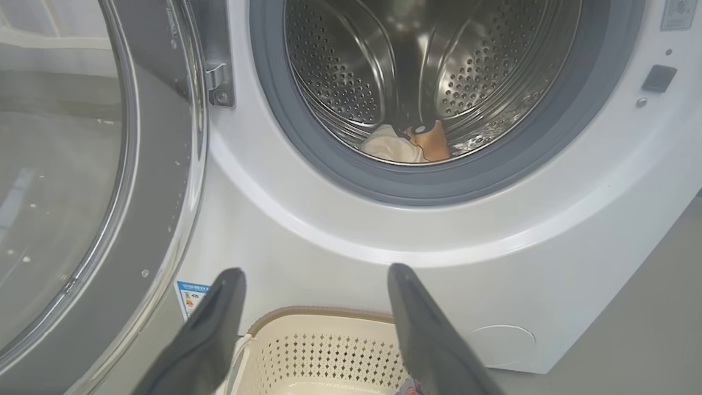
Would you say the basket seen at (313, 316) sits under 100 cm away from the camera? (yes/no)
Yes.
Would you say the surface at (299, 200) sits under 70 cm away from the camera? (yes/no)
Yes.
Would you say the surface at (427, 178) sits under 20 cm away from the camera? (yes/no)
No.
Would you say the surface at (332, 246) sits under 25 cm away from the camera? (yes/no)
No.
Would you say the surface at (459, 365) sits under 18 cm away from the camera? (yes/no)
Yes.
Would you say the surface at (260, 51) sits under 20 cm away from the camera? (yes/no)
No.
